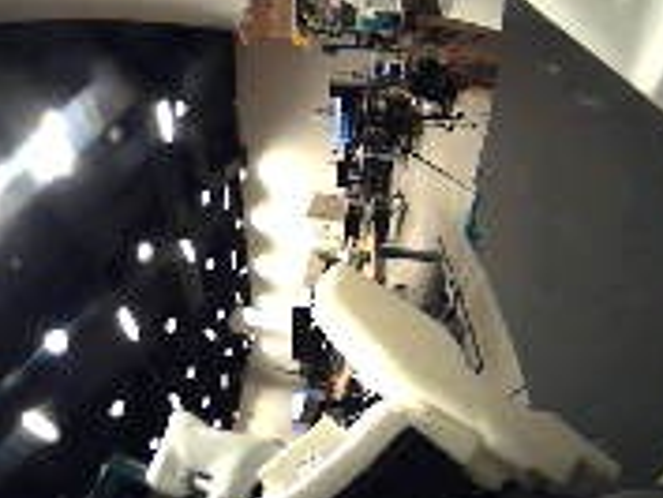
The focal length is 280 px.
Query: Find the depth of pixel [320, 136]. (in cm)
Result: 494.4
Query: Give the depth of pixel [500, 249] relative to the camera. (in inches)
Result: 15.0
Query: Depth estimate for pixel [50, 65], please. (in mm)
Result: 1558
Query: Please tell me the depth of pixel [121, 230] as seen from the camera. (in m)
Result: 3.053
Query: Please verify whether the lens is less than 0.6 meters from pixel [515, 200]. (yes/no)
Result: Yes.
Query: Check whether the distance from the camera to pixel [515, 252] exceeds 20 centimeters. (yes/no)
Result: Yes.
